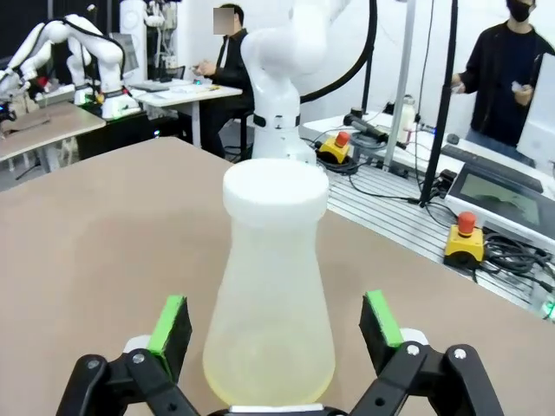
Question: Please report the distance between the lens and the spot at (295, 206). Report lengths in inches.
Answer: 5.2 inches

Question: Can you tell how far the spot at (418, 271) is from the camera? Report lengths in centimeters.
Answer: 34.9 centimeters

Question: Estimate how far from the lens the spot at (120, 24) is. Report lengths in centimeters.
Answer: 343.0 centimeters

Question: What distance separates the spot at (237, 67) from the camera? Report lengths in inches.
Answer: 84.3 inches

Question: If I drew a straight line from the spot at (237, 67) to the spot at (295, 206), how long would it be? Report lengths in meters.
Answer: 2.301 meters

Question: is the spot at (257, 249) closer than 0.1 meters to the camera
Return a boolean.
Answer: False

